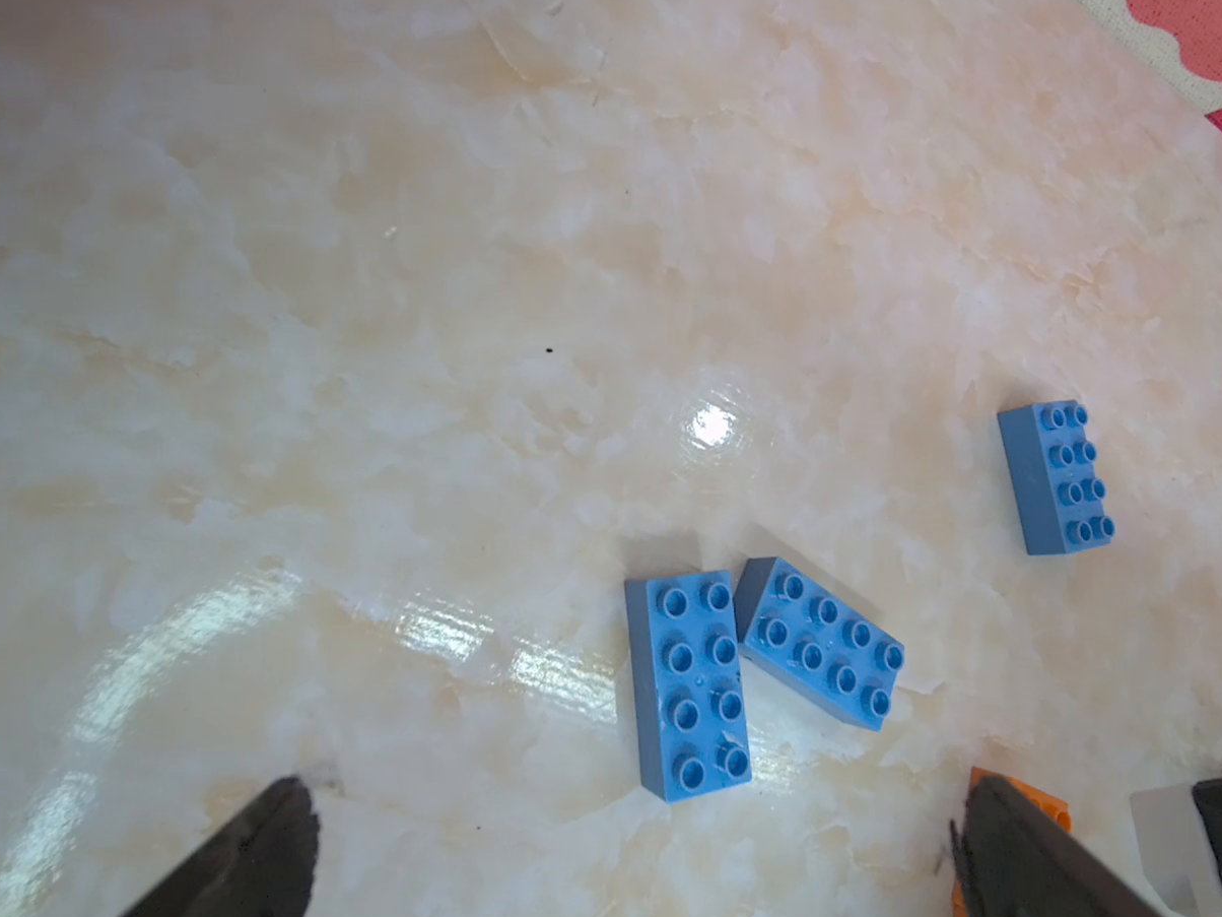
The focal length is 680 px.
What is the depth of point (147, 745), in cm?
17.8
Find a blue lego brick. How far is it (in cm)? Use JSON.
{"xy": [809, 640], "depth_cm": 24.0}
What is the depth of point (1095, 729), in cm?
31.1
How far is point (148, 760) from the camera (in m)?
0.177
